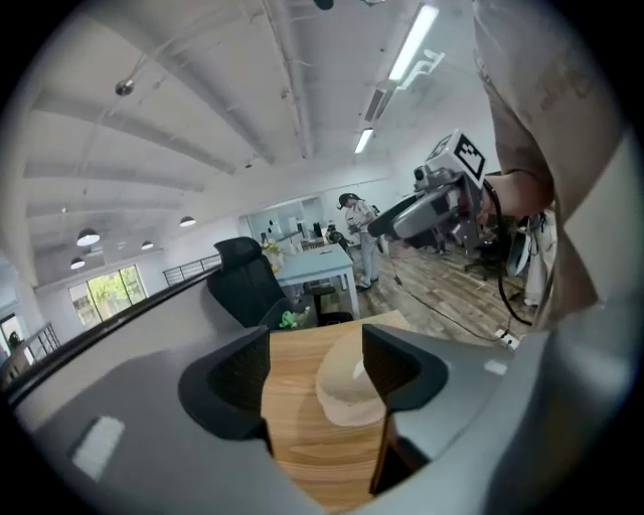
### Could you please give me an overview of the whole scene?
The photo looks out over a bright indoor workspace with a white beamed ceiling, wood-look flooring and a black office chair beside a light-coloured table. In front, two dark gripper jaws frame a wooden surface holding a pale, rounded item. A person close by on the right has a device with a black-and-white square marker near their hand, and another person stands farther back.

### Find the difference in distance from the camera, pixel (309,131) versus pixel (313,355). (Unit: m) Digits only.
2.65

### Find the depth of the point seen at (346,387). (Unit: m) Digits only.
0.23

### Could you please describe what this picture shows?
This is a fisheye view past a gripper's dark jaws toward a wooden surface with a pale, rounded item on it, in a bright white room with a desk, an office chair and people.

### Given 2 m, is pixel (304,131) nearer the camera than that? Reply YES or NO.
NO

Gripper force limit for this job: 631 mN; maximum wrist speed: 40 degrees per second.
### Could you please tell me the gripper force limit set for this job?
The gripper force limit is 631 mN.

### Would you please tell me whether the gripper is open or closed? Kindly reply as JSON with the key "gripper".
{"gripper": "open"}

